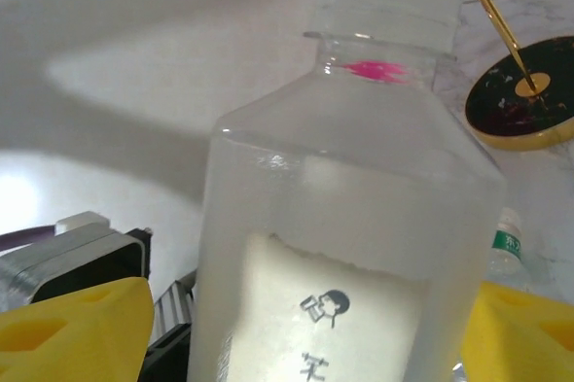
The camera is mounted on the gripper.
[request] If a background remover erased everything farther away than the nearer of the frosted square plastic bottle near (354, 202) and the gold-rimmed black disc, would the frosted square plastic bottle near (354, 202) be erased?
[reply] no
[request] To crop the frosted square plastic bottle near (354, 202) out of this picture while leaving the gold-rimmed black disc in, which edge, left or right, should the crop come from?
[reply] left
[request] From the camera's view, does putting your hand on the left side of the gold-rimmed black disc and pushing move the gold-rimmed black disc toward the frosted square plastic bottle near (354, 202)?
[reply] no
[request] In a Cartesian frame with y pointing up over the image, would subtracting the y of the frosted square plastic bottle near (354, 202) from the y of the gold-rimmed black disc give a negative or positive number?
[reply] positive
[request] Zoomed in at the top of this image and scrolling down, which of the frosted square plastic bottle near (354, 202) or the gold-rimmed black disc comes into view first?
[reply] the gold-rimmed black disc
